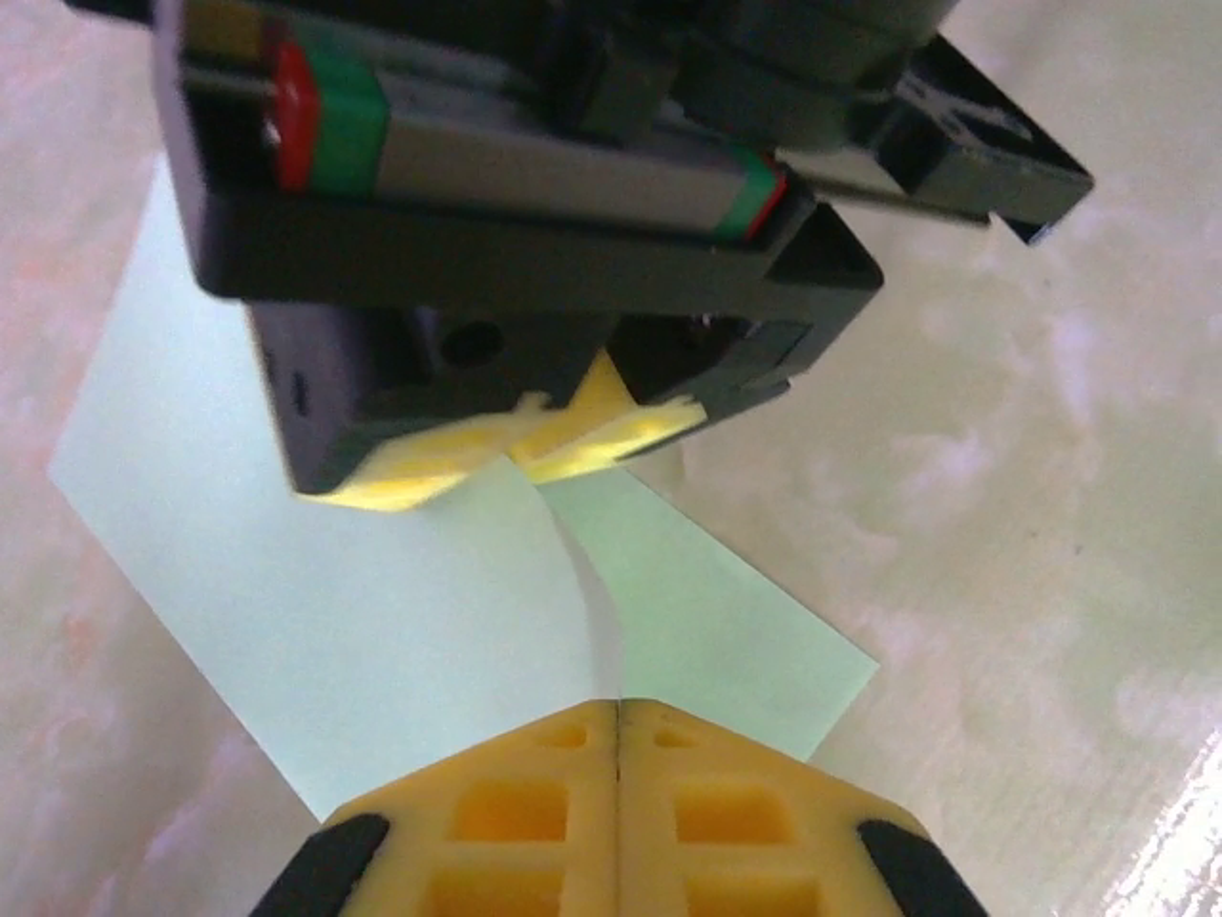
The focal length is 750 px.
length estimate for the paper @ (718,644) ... 6 centimetres
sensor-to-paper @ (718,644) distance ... 15 centimetres
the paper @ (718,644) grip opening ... 4 centimetres
